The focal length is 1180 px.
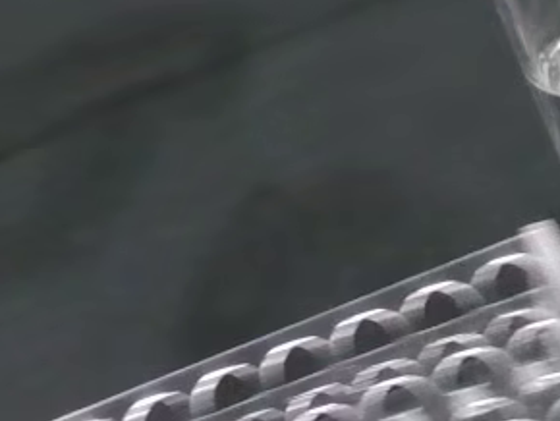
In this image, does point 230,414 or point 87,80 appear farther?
point 87,80

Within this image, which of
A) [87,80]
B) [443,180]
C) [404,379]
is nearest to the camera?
[404,379]

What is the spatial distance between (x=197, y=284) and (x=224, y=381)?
0.065m

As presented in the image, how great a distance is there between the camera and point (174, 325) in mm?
482

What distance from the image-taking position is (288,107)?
532 millimetres

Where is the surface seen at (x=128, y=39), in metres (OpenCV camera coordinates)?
(-0.076, -0.085, 0.581)

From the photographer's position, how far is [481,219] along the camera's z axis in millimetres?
477

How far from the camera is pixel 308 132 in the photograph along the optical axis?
52.2 centimetres

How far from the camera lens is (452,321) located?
17.03 inches

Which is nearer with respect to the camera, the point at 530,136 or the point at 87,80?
the point at 530,136

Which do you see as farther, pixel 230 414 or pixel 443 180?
pixel 443 180

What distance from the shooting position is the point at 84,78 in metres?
0.572

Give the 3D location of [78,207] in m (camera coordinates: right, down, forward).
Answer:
(-0.091, -0.001, 0.527)

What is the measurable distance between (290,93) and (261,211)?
6.4cm

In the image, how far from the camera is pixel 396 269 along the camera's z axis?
473 millimetres

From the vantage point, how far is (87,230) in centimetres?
51.9

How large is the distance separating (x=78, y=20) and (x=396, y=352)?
0.263m

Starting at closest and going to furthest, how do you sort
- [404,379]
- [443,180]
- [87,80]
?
1. [404,379]
2. [443,180]
3. [87,80]

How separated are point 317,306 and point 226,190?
73 millimetres

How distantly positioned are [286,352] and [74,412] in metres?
0.080

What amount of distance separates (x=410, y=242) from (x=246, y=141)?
93 millimetres

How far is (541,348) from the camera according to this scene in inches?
16.86

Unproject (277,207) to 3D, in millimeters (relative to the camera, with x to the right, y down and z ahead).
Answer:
(-1, -1, 502)
